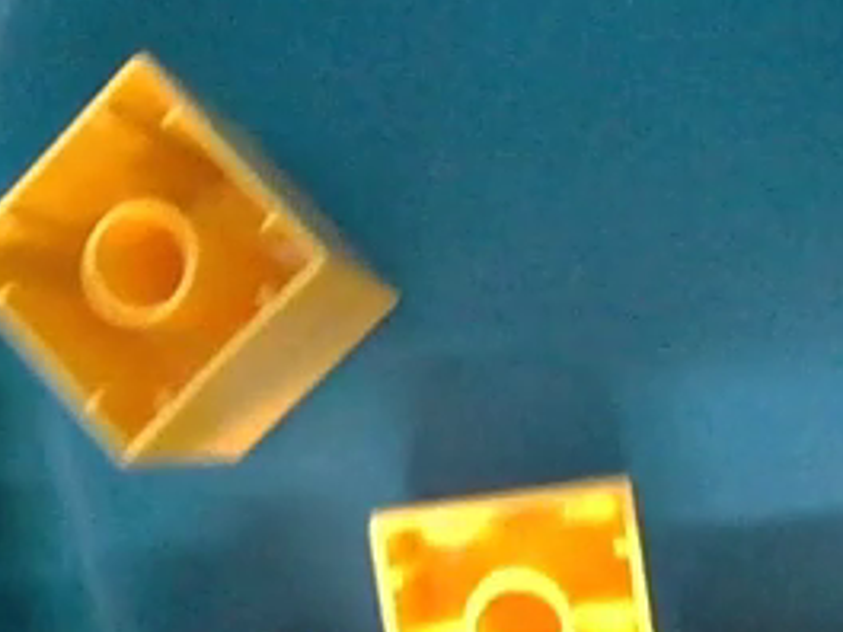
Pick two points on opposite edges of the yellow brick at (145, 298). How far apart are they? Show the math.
True span ≈ 3.4 cm
Opposite edges: (56, 388), (270, 174)
Span in pixels = √((270 - 56)² + (388 - 174)²) = 303 px
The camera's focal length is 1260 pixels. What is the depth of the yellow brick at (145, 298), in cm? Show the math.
Depth = focal length · true span / span in pixels = 1260 · 3.4 / 303 = 14.1 cm
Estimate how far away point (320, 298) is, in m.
0.144
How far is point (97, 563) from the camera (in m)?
0.180
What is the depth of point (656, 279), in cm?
16.7
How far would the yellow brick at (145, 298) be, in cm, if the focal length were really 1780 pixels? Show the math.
Depth = focal length · true span / span in pixels = 1780 · 3.4 / 303 = 20.0 cm
